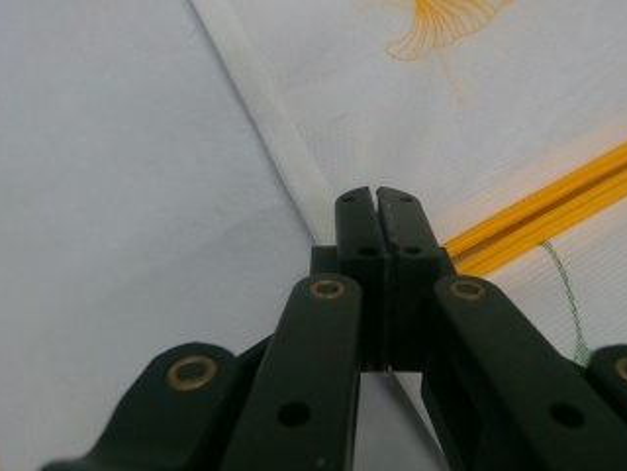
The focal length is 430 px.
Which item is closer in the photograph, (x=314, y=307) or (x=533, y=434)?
(x=533, y=434)

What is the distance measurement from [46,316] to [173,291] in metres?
0.036

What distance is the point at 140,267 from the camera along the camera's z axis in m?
0.120

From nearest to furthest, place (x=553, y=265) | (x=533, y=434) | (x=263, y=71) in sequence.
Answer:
(x=533, y=434)
(x=553, y=265)
(x=263, y=71)

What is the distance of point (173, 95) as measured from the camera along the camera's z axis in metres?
0.137

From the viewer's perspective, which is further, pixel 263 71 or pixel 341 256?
pixel 263 71

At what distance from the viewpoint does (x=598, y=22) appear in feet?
0.437

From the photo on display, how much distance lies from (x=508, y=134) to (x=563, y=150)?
0.67 inches

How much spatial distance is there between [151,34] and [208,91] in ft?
0.098

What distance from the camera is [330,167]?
125 millimetres

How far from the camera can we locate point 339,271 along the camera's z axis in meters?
0.080

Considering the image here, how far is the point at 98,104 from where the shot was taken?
0.138 meters

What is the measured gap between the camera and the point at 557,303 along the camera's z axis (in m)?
0.111

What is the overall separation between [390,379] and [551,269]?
0.178ft

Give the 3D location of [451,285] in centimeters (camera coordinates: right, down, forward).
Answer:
(2.4, 0.9, 7.3)

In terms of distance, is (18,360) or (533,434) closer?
(533,434)

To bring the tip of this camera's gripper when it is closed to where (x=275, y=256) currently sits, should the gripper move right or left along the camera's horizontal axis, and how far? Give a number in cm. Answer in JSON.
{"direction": "left", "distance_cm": 2.9}

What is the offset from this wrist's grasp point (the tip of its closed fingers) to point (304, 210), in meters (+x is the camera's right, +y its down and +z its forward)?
(-0.021, -0.009, 0.011)

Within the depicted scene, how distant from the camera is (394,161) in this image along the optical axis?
12.5 centimetres

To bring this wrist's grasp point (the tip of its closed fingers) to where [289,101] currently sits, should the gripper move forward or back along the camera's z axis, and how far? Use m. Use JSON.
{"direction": "forward", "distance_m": 0.021}

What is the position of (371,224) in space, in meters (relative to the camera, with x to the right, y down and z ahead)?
(0.012, -0.002, 0.089)

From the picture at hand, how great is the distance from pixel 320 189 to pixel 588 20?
0.107m

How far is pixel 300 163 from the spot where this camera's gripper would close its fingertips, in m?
0.035

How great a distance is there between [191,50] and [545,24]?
0.383 feet

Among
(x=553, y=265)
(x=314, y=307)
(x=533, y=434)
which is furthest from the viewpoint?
(x=553, y=265)

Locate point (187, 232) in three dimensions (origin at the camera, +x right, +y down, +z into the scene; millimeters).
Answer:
(-35, -1, 122)

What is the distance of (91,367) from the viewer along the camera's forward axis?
0.116 metres
